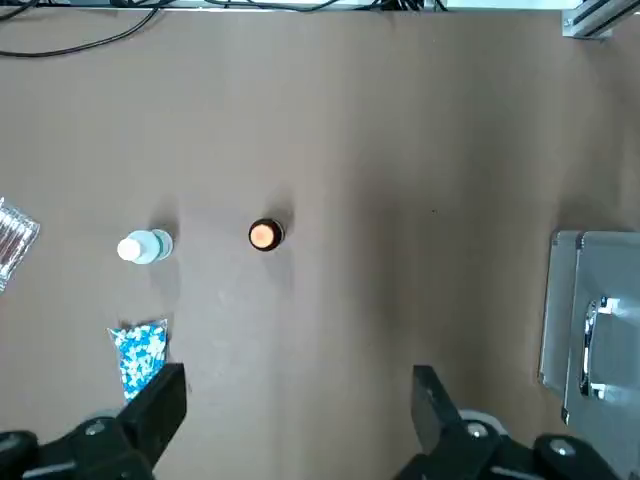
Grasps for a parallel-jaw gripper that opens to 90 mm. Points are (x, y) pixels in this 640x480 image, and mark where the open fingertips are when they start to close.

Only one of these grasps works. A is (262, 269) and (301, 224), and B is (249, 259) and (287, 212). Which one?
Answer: B

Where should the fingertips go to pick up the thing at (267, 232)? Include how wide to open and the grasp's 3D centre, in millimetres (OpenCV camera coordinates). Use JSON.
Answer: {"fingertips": [[259, 213], [274, 256]], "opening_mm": 62, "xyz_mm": [-74, -14, 525]}

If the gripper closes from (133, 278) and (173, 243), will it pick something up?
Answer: No

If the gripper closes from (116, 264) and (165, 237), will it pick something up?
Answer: Yes

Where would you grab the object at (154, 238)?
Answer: [[123, 268], [155, 227]]

